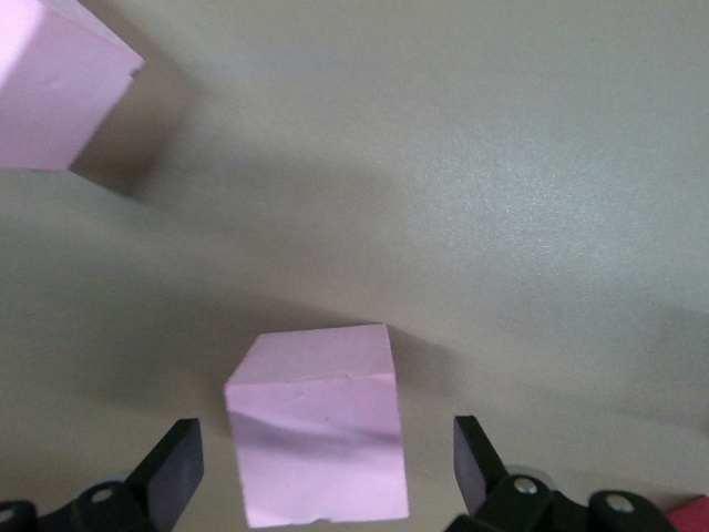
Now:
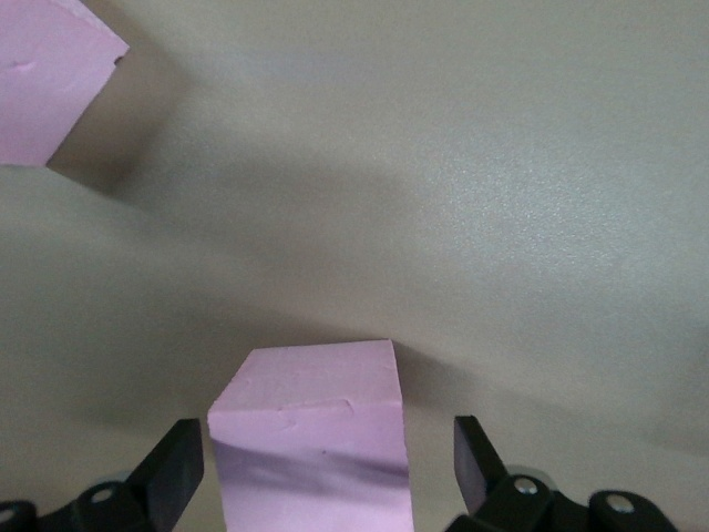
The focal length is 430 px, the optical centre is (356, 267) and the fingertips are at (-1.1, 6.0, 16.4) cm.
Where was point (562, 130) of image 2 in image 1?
[536, 132]
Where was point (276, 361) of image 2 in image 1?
[282, 344]
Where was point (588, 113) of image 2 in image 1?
[560, 117]
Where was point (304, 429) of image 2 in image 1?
[310, 399]
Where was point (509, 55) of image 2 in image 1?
[488, 66]
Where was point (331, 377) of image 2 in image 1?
[332, 355]
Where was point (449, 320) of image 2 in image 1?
[437, 305]
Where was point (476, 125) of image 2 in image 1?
[460, 129]
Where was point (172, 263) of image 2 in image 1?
[184, 256]
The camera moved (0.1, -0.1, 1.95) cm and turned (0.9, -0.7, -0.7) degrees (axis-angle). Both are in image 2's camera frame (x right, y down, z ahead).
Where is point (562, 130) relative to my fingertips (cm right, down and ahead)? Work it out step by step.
Same point in image 1: (536, 132)
Lens distortion: small
Corrected for the turn = (536, 132) rotated by (-0.9, 0.7, 0.7) degrees = (543, 141)
Parallax in x = 543 - 562 = -19 px
Pixels from centre = 543 - 356 = 187 px
Depth = (focal length * move right - pixels from centre * move ahead) / parallax = (430 * 0.1 - 187 * 1.95) / (-19) = (43 - 364.65) / (-19) = -321.65 / (-19) = 16.9 cm
Right of the camera: about 8.2 cm
Down from the camera: about -5.5 cm
Offset = (right, down, depth) - fingertips = (8.2, -5.5, 16.9) - (-1.1, 6.0, 16.4) = (9.3, -11.5, 0.5) cm
Between the fingers? no
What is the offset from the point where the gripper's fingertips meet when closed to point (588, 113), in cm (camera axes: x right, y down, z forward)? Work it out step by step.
Same point in image 1: (560, 117)
Lens distortion: small
Corrected for the turn = (560, 117) rotated by (-0.9, 0.7, 0.7) degrees = (567, 126)
Parallax in x = 567 - 588 = -21 px
Pixels from centre = 567 - 356 = 211 px
Depth = (focal length * move right - pixels from centre * move ahead) / parallax = (430 * 0.1 - 211 * 1.95) / (-21) = (43 - 411.45) / (-21) = -368.45 / (-21) = 17.5 cm
Right of the camera: about 9.6 cm
Down from the camera: about -6.4 cm
Offset = (right, down, depth) - fingertips = (9.6, -6.4, 17.5) - (-1.1, 6.0, 16.4) = (10.7, -12.4, 1.1) cm
Between the fingers? no
